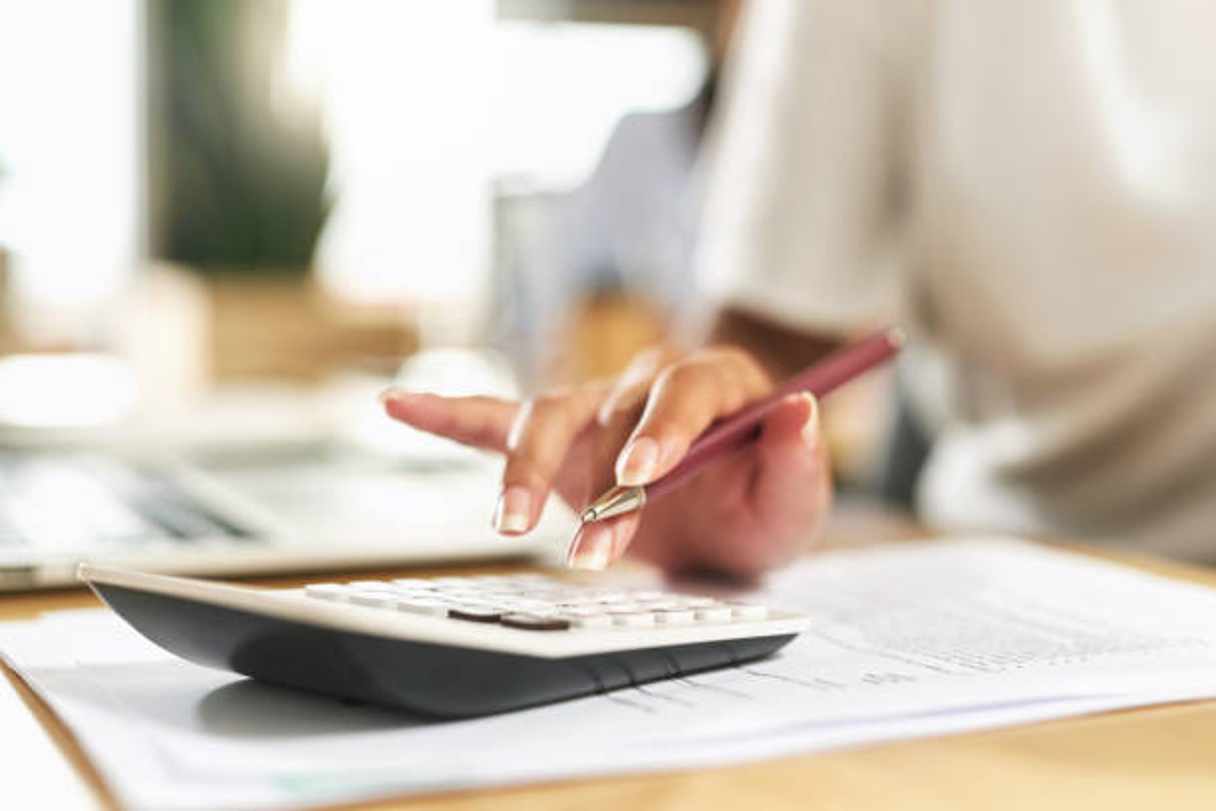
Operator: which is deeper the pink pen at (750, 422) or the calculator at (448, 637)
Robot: the pink pen
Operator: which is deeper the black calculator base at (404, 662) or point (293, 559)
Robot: point (293, 559)
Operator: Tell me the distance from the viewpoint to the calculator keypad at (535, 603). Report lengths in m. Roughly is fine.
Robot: about 0.51 m
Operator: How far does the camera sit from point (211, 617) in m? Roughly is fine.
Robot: about 0.46 m
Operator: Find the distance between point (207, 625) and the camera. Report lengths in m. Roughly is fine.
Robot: about 0.47 m
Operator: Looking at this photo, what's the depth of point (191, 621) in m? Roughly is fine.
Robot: about 0.47 m
